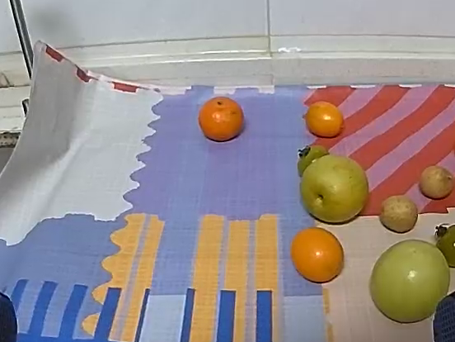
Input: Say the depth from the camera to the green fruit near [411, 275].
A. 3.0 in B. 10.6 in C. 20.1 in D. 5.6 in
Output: B
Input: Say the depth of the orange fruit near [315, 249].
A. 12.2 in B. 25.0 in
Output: A
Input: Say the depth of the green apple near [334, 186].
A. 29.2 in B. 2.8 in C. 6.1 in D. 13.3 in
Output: D
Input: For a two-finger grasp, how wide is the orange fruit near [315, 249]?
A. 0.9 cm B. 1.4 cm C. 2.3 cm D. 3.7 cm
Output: D
